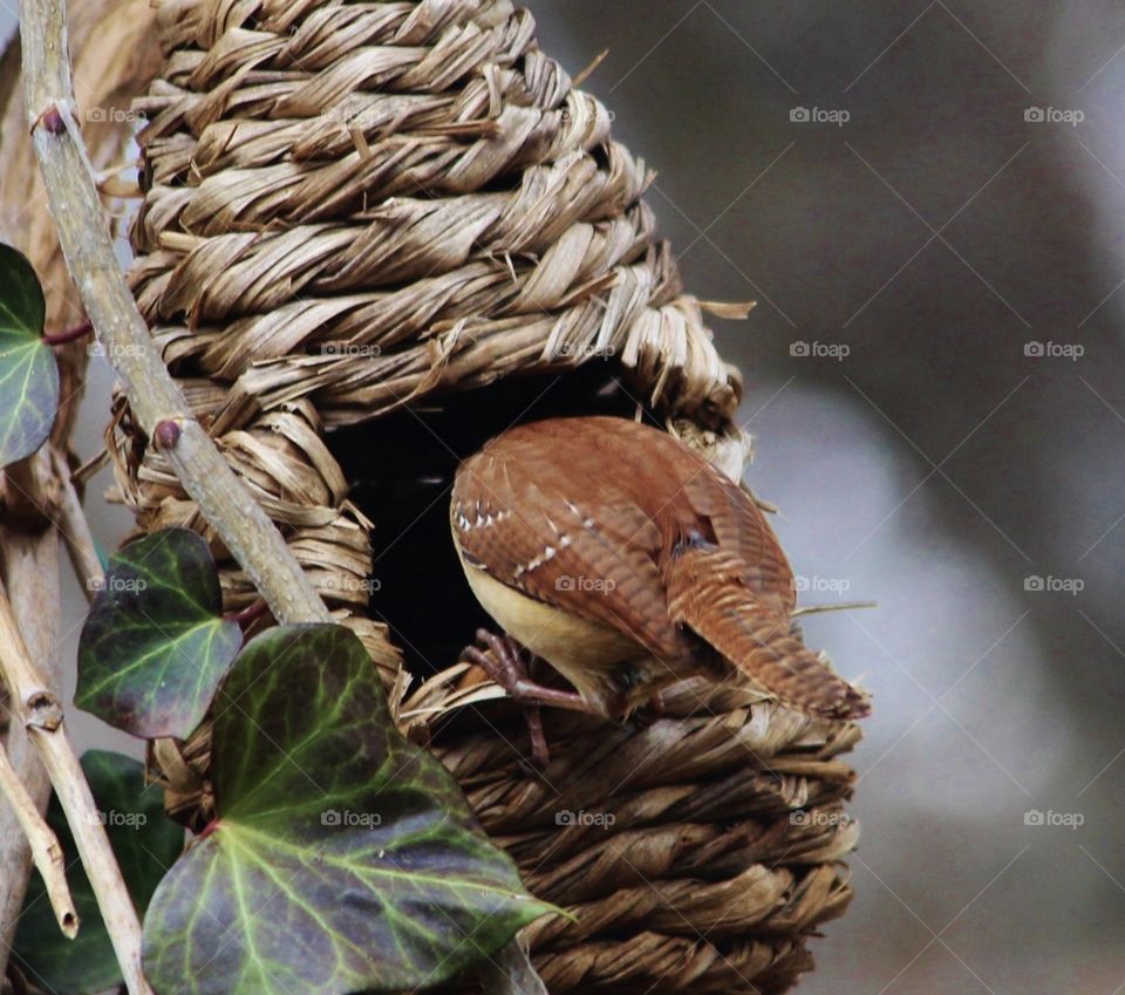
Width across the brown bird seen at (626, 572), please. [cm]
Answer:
6.0 centimeters.
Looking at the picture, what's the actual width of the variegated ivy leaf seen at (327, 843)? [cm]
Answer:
5.7 centimeters.
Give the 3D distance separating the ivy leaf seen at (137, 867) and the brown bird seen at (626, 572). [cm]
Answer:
12.0 centimeters.
